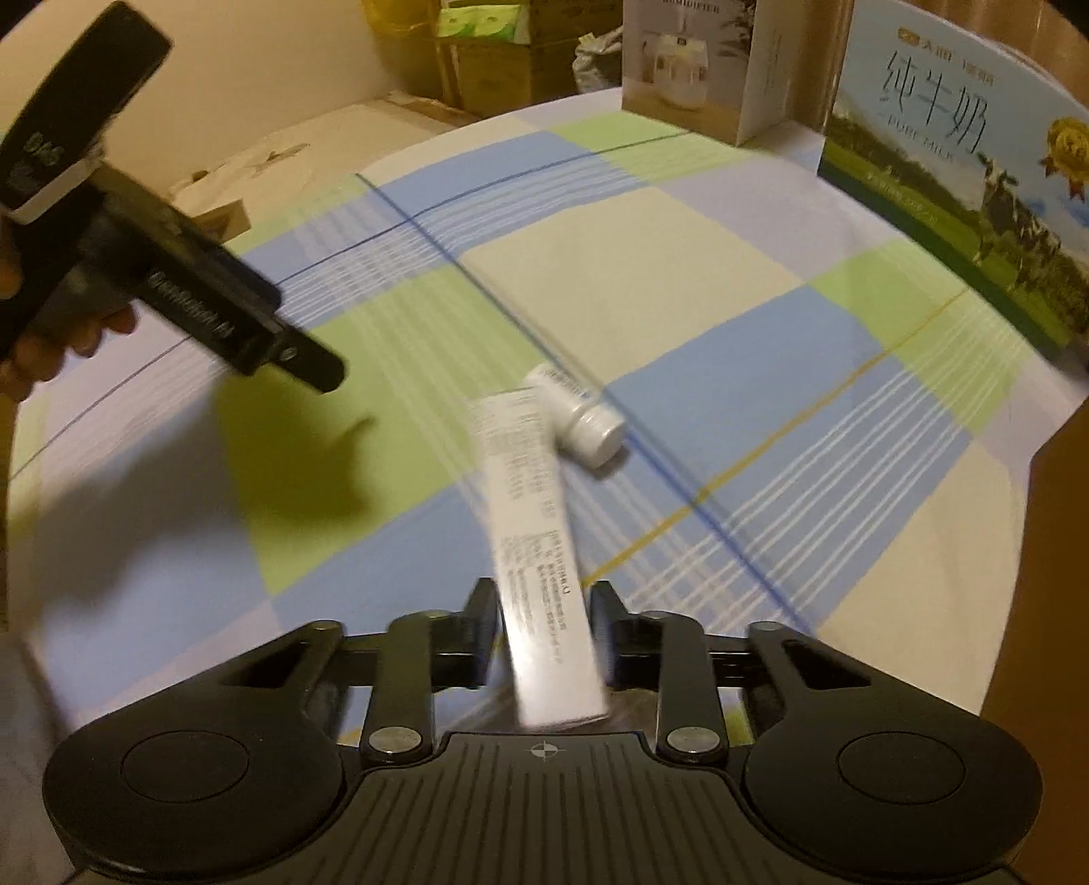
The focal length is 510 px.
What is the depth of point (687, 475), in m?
0.21
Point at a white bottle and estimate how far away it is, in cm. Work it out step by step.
Pixel: (579, 415)
Edges: (525, 376), (617, 453)
Apparent size = √((617 - 525)² + (453 - 376)²) = 120 px
Real size ≈ 5.0 cm
Distance from the camera = focal length × real size / apparent size = 510 × 5.0 / 120 = 21.2 cm
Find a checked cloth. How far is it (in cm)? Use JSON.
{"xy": [680, 271], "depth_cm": 28.1}
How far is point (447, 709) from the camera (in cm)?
16.5
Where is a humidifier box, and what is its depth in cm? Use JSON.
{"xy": [693, 61], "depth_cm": 32.8}
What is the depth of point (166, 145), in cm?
97.3
